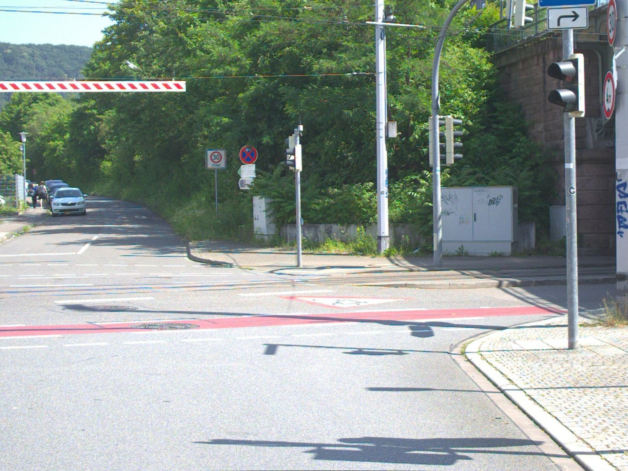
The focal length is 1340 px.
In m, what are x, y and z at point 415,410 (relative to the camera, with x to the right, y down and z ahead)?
(0.78, 1.34, 10.37)

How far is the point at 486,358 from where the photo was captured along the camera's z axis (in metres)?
13.9

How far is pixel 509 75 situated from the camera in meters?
40.2

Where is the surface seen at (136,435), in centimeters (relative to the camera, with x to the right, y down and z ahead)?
(-120, 134, 910)

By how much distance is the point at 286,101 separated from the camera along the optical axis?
40.6 m

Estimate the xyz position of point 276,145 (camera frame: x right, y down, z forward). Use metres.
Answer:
(-1.15, -2.75, 41.46)

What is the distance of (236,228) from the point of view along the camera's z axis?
41114mm

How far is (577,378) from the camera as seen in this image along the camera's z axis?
11755mm

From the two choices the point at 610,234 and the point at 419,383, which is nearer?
the point at 419,383

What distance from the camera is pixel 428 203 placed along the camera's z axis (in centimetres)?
3577

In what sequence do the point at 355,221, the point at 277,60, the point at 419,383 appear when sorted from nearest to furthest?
1. the point at 419,383
2. the point at 355,221
3. the point at 277,60

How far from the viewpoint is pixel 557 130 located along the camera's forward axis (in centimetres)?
3645

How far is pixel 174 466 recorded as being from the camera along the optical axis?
26.2 feet

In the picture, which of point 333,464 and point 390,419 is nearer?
point 333,464

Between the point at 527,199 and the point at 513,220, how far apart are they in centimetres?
63

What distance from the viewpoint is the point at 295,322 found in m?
17.5

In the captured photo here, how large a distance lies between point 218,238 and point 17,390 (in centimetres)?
2933

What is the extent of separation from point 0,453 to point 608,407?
4543 mm

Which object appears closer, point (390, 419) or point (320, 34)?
point (390, 419)

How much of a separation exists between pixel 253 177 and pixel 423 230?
7.96 metres

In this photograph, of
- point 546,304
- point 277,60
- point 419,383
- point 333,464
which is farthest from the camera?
point 277,60

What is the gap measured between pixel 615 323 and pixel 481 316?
2.45m

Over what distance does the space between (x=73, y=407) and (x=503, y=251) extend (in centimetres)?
2471
